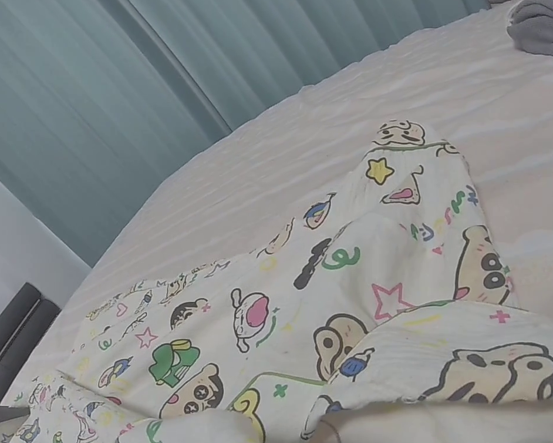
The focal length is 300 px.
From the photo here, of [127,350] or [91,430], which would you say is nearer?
[91,430]

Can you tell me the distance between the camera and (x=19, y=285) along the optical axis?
170.0cm

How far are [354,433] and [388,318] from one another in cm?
6.0

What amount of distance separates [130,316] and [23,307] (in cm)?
208.0

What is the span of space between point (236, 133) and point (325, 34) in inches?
22.16

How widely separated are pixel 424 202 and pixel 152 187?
70.29 inches

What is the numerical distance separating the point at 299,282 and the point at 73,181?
2.095 meters

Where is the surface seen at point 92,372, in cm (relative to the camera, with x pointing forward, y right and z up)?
(28.6, -21.8, -16.7)

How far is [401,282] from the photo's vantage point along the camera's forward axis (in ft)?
0.511

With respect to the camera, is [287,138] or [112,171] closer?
[287,138]

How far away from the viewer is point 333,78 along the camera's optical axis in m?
0.995

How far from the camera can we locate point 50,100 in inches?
58.36

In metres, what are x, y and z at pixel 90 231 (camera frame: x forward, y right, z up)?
(2.013, -1.355, -0.010)

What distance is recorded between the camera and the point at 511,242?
152 mm

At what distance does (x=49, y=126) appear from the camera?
1.574 m

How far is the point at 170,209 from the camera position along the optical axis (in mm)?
771

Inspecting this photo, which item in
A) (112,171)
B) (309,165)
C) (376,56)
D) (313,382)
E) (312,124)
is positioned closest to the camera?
(313,382)

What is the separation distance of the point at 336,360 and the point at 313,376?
0.015 m

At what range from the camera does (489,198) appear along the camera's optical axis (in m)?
0.187

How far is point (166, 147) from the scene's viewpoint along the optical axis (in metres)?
1.606

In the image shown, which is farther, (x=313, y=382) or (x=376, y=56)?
(x=376, y=56)

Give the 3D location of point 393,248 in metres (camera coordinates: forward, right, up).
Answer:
(0.161, 0.063, -0.013)

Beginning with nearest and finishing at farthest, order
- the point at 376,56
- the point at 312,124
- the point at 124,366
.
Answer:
the point at 124,366 → the point at 312,124 → the point at 376,56
